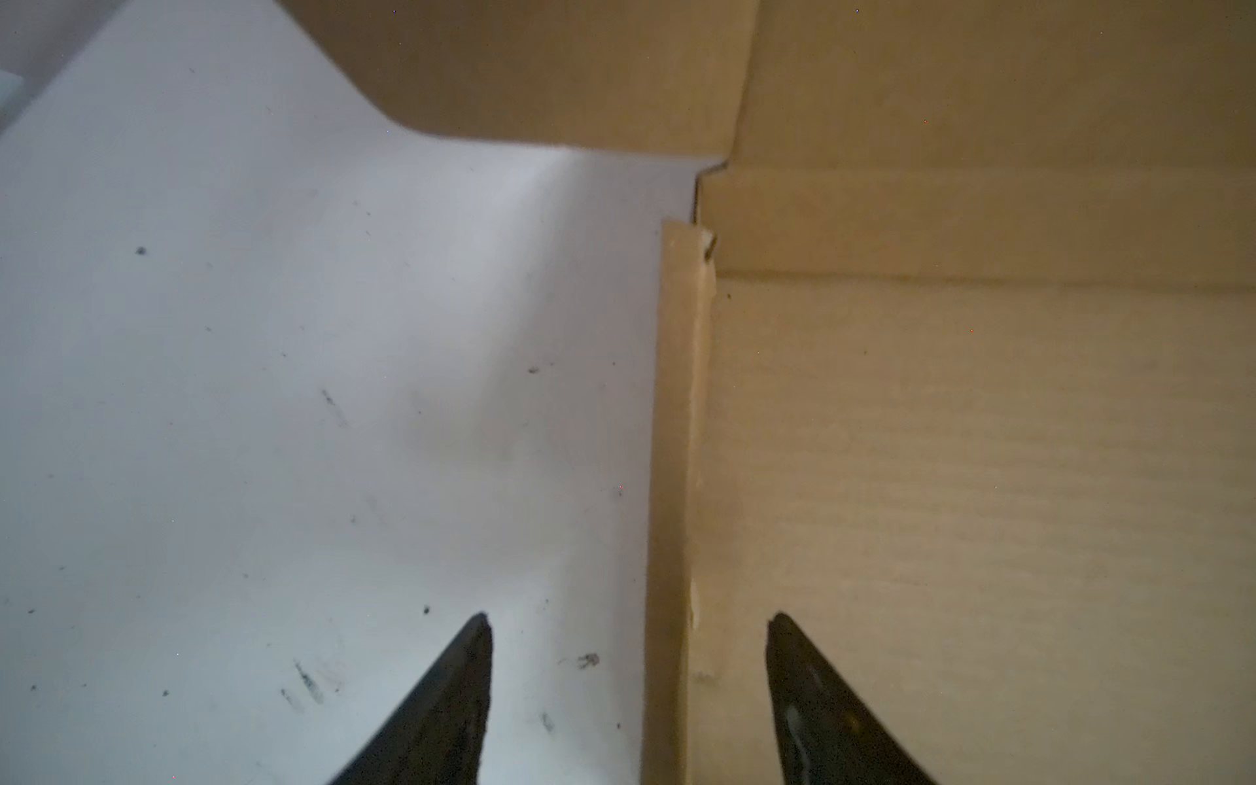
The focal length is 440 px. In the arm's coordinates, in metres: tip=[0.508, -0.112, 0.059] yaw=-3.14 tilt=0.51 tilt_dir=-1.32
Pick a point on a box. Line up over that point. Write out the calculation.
Box: pixel (957, 383)
Where the gripper would land: (643, 564)
Offset right in the picture ≈ 0.087 m
Offset up in the picture ≈ 0.051 m
Picture right, in the arm's axes = (cos(yaw), sin(yaw)) = (cos(-3.14), sin(-3.14)) = (-1.000, -0.002)
Picture up, in the arm's axes = (-sin(yaw), cos(yaw)) = (0.002, -1.000)
Move = offset right × picture right + offset up × picture up = 0.087 × (-1.000, -0.002) + 0.051 × (0.002, -1.000) = (-0.087, -0.051) m
New position = tip + move = (0.508, -0.112) + (-0.087, -0.051) = (0.421, -0.163) m
Distance to move = √((-0.087)² + (-0.051)²) = 0.101 m
Lined up to begin with (within 0.02 m)? 0.101 ≥ 0.02, so no
